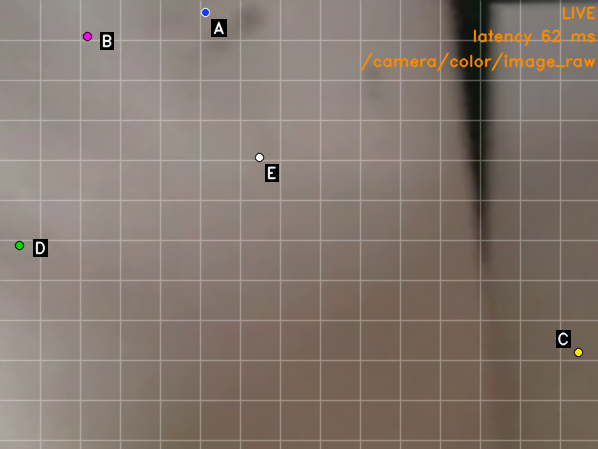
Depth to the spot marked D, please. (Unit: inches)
4.0
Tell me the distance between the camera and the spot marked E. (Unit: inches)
3.8
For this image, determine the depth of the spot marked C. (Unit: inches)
3.7
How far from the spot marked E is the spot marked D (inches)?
1.1
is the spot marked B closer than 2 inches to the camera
No
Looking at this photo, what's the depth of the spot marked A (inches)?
3.8
